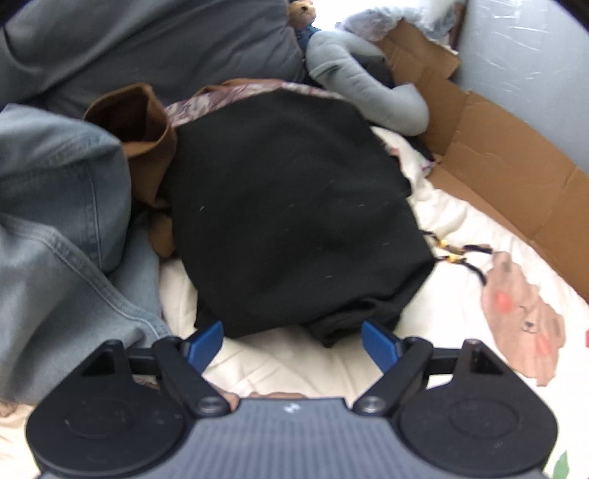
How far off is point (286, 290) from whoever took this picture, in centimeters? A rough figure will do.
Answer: Close to 20 centimeters.
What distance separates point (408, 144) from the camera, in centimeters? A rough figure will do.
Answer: 44 centimeters from the camera.
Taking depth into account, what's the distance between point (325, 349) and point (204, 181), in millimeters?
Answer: They're about 186 millimeters apart.
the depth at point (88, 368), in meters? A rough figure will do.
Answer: It's roughly 0.07 meters from the lens.
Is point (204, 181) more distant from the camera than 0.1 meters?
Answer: Yes
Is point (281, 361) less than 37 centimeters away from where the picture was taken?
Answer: Yes
